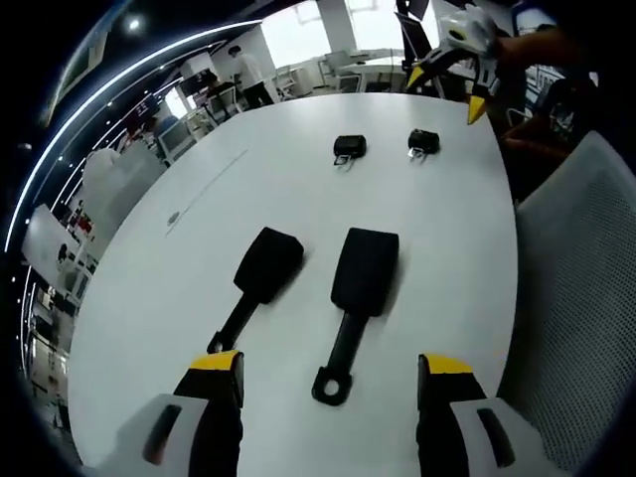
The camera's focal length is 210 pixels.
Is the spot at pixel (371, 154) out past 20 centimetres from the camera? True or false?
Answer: True
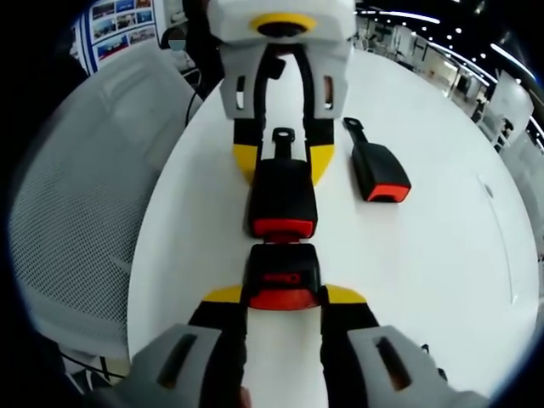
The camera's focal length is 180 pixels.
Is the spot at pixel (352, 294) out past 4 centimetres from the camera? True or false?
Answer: True
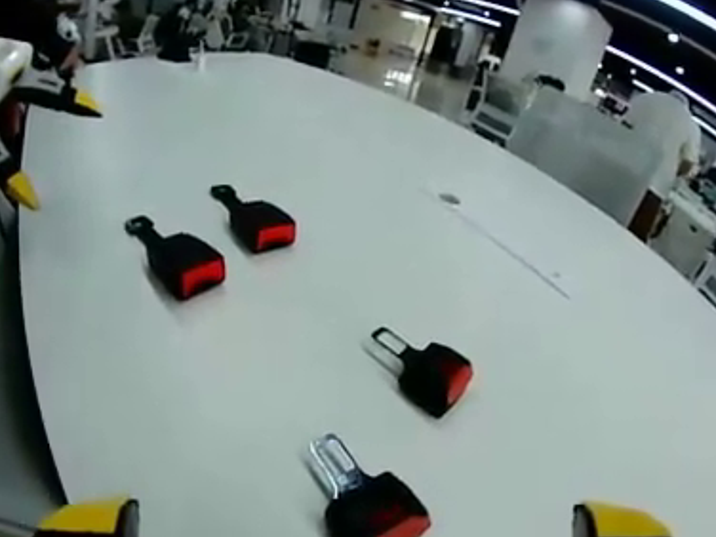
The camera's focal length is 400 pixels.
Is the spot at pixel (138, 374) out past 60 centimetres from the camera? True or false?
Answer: False
